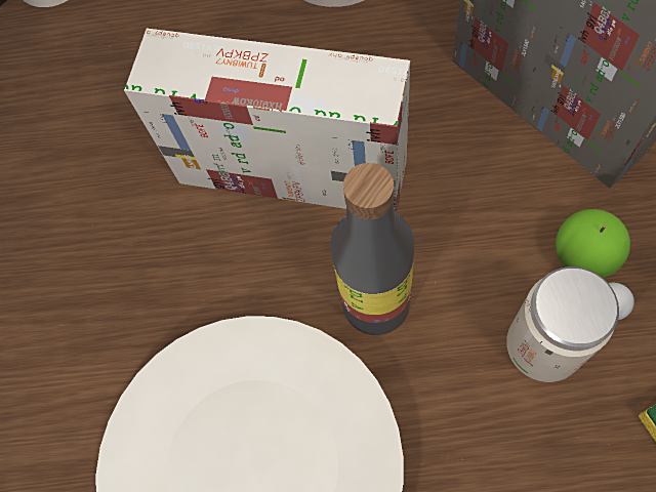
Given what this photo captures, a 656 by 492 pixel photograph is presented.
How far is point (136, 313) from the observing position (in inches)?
25.76

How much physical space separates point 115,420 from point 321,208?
261 mm

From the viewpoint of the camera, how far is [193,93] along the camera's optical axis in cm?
54.7

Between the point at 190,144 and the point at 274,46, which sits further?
the point at 190,144

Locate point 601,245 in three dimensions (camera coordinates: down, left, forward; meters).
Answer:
(0.000, -0.224, 0.585)

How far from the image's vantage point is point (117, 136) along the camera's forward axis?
2.386ft

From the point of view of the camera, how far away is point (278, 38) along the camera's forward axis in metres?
0.757

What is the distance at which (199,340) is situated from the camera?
2.039 feet

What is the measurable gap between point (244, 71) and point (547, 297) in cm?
28.2

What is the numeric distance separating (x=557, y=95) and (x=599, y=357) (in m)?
0.229

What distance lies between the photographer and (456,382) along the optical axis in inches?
23.89

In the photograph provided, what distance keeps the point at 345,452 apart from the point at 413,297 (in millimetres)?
147

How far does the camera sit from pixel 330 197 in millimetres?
658

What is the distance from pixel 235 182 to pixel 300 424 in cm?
23.0

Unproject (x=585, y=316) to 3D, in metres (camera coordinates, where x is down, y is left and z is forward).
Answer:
(0.049, -0.181, 0.501)

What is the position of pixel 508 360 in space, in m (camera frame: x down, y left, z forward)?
(0.097, -0.154, 0.610)

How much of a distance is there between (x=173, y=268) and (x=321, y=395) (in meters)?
0.184

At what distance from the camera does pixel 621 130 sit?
59.0 centimetres

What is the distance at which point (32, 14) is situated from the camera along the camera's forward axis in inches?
31.35
